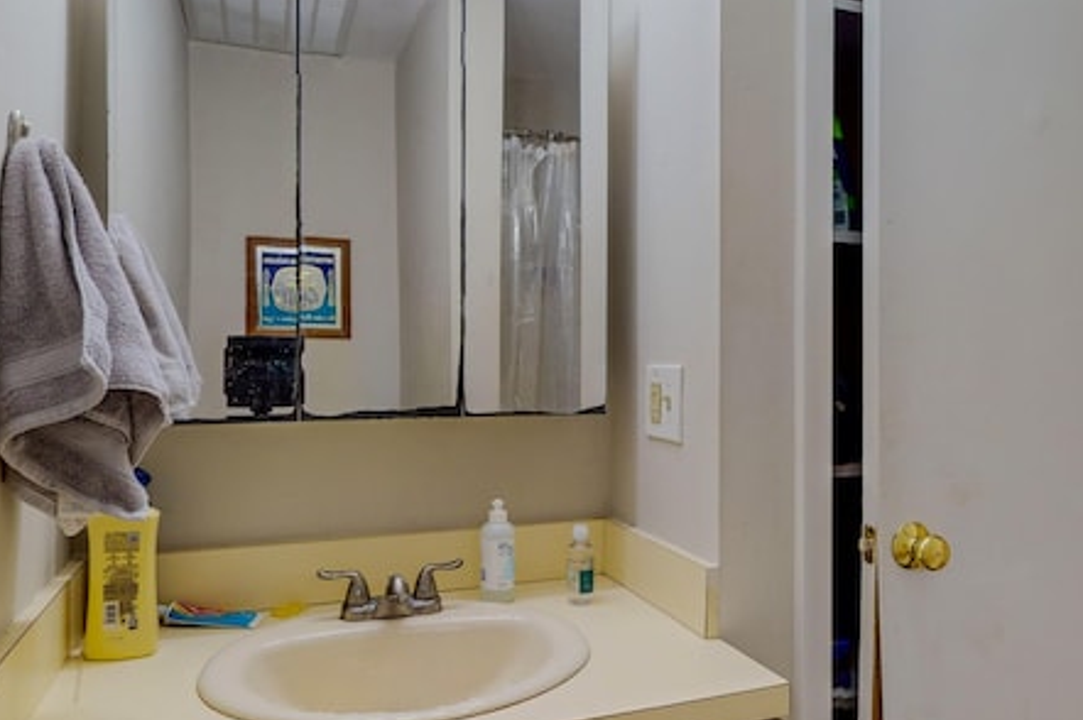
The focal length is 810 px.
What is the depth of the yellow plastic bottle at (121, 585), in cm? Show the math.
Opposite edges: (115, 516), (115, 661)
Physical size ≈ 19.7 cm
Size in the image = 661 - 516 = 145 px
Distance from the camera = focal length × physical size / size in the image = 810 × 19.7 / 145 = 110.0 cm
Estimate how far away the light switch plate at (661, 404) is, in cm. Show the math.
Opposite edges: (664, 364), (663, 441)
Physical size ≈ 12.5 cm
Size in the image = √((664 - 663)² + (441 - 364)²) = 77 px
Distance from the camera = focal length × physical size / size in the image = 810 × 12.5 / 77 = 131.5 cm
